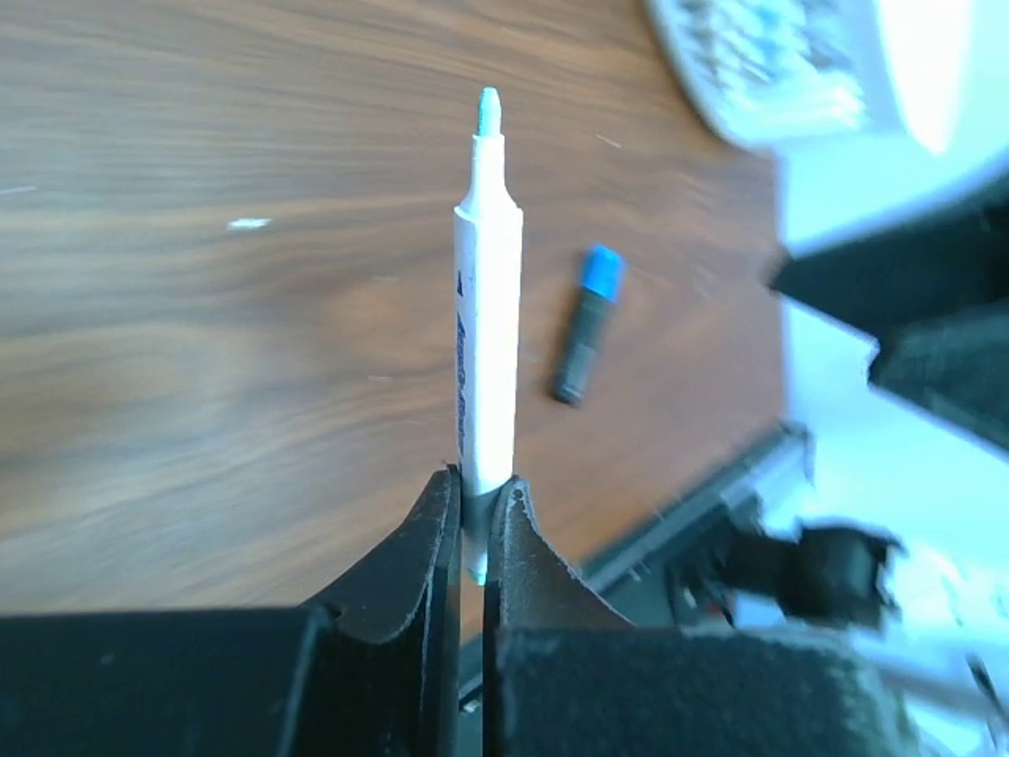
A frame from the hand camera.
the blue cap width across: 0.027 meters
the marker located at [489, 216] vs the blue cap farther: the blue cap
